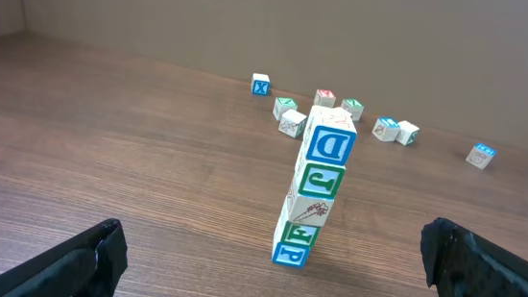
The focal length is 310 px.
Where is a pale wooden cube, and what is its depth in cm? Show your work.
Position in the image: (285, 104)
Edge pixels: (272, 111), (294, 99)
Size in pixels = sqrt((294 - 272)**2 + (111 - 99)**2) = 25 px
Physical size ~ 4.2 cm
Distance from the camera = focal length * physical size / size in pixels = 310 * 4.2 / 25 = 52.1 cm
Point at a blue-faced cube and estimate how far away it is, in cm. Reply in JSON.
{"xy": [260, 84], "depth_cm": 57.1}
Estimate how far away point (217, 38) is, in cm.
59.0
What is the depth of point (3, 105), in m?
0.391
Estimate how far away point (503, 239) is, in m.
0.380
